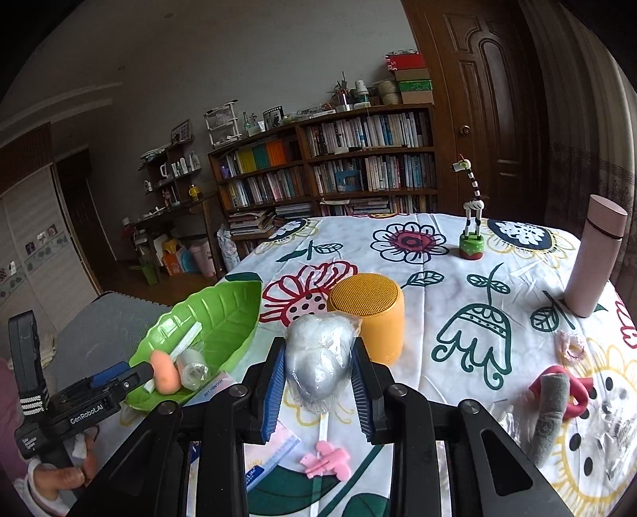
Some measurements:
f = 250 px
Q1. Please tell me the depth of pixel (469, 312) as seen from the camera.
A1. 262 millimetres.

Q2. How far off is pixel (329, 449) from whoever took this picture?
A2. 175 millimetres.

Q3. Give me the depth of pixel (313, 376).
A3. 104 millimetres.

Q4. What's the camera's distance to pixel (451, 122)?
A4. 1115 millimetres.

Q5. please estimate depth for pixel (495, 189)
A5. 1229 millimetres.

